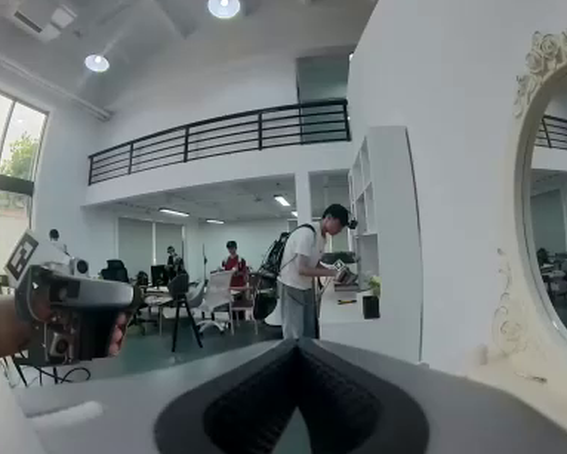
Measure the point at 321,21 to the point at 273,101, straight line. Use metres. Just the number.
1.96

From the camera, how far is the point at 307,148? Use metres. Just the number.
3.32

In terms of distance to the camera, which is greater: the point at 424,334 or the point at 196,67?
point at 196,67

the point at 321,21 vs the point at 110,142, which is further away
point at 110,142

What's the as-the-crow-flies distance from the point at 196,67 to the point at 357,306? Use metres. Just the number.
5.16

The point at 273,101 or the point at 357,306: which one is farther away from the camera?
point at 273,101

